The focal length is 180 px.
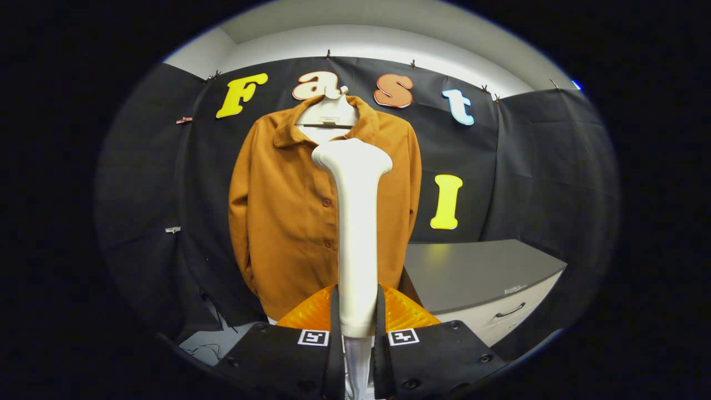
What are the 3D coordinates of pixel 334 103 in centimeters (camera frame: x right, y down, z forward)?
(-6.3, -29.5, 37.5)

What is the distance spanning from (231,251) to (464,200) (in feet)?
4.176

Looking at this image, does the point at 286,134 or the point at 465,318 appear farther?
the point at 286,134

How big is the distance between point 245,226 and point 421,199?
0.748 m

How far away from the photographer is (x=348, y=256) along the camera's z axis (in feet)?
0.398

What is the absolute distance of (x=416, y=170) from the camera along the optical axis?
391mm

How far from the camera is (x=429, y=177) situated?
82.9 centimetres

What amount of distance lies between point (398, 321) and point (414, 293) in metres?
0.248

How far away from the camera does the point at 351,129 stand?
353 millimetres

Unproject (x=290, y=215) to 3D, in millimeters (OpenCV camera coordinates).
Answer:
(-148, 20, 371)

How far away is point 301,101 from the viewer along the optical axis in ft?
2.319

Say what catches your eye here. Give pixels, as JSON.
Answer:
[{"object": "white hanger", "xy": [328, 114]}]

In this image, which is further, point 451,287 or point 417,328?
point 451,287

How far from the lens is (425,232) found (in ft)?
2.873

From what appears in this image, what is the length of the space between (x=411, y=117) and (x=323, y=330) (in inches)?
37.69

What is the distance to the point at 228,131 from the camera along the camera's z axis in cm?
67.0

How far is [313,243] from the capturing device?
0.382 meters

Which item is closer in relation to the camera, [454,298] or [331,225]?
[454,298]
